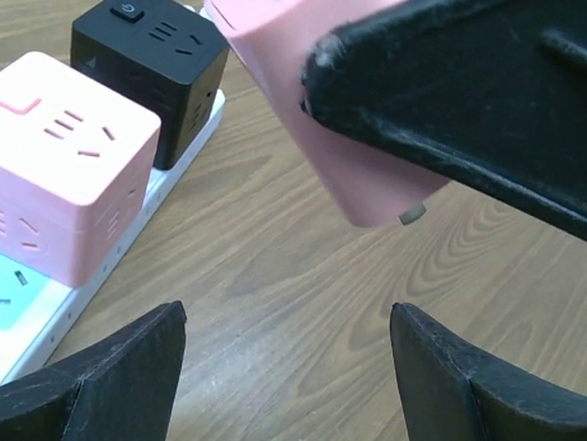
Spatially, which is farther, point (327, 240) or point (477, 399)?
point (327, 240)

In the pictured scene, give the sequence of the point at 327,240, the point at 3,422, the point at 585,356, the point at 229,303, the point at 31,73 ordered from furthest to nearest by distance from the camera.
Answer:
the point at 585,356
the point at 327,240
the point at 229,303
the point at 31,73
the point at 3,422

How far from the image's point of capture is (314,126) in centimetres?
7.9

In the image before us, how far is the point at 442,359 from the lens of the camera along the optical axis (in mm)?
96

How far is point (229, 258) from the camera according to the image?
0.290 metres

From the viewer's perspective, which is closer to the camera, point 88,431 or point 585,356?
point 88,431

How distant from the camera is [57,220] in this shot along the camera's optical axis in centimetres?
18.2

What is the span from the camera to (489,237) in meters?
0.395

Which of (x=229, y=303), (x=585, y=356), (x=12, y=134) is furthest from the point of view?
(x=585, y=356)

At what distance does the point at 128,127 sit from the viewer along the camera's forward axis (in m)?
0.202

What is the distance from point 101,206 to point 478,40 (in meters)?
0.151

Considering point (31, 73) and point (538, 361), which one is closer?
point (31, 73)

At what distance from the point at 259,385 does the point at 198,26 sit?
186mm

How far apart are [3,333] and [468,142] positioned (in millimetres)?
189

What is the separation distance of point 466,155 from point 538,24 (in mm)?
20

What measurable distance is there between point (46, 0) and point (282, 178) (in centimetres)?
21.3

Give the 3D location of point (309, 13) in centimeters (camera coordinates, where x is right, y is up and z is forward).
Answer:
(0.2, 2.9, 7.1)

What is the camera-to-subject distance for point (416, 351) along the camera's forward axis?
0.382ft

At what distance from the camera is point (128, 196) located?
0.705 ft

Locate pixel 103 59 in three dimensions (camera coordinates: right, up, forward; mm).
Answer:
(-86, 73, 233)

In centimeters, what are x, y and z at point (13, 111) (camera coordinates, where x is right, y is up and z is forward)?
(-10.1, 3.9, 18.5)

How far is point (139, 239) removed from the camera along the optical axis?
27.6cm

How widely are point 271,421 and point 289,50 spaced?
8.14 inches
